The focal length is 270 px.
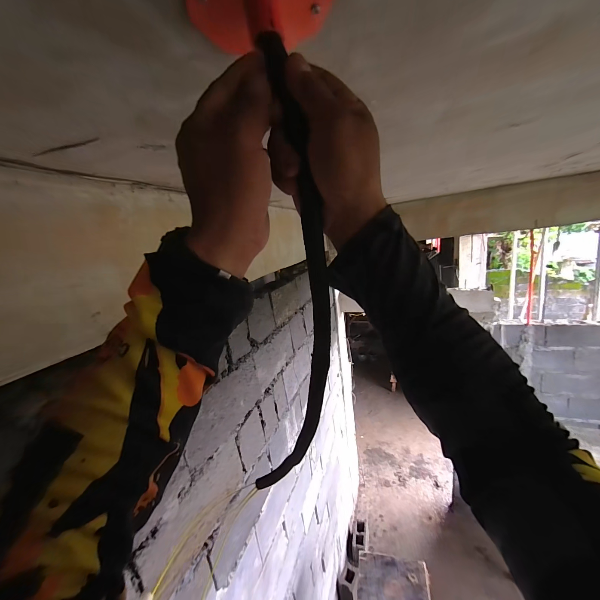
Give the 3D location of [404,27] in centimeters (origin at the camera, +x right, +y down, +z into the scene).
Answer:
(9.2, -24.1, 23.5)

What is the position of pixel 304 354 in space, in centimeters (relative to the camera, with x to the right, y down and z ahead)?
(2.4, 32.4, 157.0)

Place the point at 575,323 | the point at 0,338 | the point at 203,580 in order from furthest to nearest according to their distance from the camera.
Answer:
the point at 575,323 > the point at 203,580 > the point at 0,338

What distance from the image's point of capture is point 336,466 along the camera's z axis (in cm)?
208.0

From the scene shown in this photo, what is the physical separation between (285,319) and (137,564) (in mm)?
940

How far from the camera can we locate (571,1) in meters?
0.23

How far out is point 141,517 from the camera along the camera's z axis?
7.07 inches

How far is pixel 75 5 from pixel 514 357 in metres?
2.63

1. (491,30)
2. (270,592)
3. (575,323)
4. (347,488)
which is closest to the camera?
(491,30)

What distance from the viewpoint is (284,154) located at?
19.5 centimetres

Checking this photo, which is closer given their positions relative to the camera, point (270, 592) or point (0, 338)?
point (0, 338)

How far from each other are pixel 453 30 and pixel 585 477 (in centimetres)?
37.9

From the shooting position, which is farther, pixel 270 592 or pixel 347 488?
pixel 347 488

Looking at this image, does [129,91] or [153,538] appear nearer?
[129,91]

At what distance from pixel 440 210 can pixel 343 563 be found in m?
2.67

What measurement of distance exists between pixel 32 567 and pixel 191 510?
29.75 inches

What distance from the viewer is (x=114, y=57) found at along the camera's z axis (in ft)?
0.77

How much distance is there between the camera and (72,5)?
176 millimetres

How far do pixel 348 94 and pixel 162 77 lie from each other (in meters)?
0.20

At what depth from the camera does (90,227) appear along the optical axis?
0.58 m

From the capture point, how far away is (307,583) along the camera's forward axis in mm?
1376

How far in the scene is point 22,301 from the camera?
47.5cm

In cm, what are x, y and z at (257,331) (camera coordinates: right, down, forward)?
(-17.4, 13.0, 109.0)
